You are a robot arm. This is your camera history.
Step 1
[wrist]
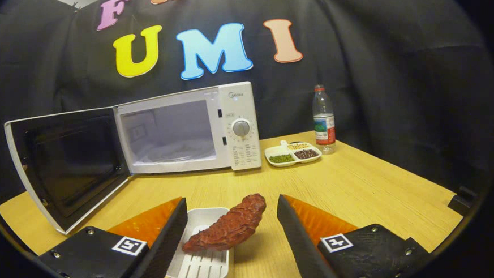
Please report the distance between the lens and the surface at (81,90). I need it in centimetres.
About 72.8 cm.
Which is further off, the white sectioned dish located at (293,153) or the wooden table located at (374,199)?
It's the white sectioned dish.
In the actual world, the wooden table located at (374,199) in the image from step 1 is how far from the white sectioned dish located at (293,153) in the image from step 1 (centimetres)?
Around 29.3 cm, point to point.
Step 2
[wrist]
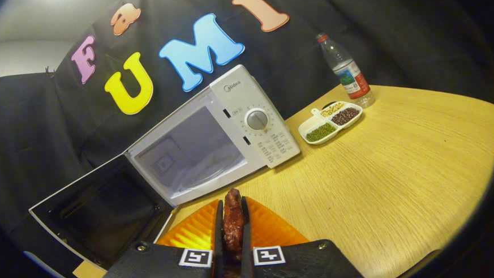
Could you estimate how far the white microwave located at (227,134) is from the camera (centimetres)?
The white microwave located at (227,134) sits about 36.5 cm away.
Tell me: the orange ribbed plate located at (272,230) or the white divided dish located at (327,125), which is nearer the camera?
The orange ribbed plate.
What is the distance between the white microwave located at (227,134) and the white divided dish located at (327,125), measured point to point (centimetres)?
Around 23.6 cm.
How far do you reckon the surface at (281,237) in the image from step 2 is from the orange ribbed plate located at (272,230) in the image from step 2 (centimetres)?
The distance is about 1.0 cm.
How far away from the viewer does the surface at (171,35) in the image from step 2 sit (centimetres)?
70.4 cm from the camera.
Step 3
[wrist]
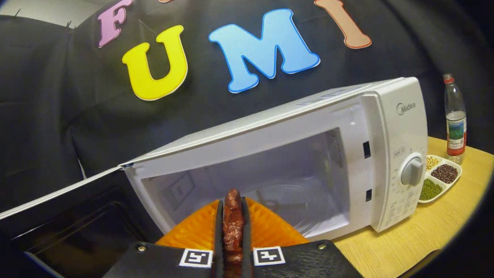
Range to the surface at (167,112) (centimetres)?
Approximately 61.7 cm.
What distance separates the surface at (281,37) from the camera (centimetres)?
Maybe 55.1 cm.
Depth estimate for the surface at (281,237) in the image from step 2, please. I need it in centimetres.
It's 8.7 cm away.
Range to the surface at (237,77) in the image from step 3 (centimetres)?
The camera is 58.1 cm from the surface at (237,77) in the image from step 3.
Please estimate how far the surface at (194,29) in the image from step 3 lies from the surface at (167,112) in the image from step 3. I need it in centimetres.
Roughly 38.6 cm.
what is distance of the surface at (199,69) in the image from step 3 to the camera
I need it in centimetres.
Its depth is about 58.8 cm.
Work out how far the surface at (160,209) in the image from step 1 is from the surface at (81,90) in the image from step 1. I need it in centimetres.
About 115.5 cm, straight-line.
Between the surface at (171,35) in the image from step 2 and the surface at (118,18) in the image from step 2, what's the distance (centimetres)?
47.8 cm or so.
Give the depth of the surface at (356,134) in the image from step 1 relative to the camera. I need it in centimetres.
83.8 cm, roughly.
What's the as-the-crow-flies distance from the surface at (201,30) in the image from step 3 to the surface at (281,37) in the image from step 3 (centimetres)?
Looks like 30.0 cm.
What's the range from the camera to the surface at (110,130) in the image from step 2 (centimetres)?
That's 84.3 cm.
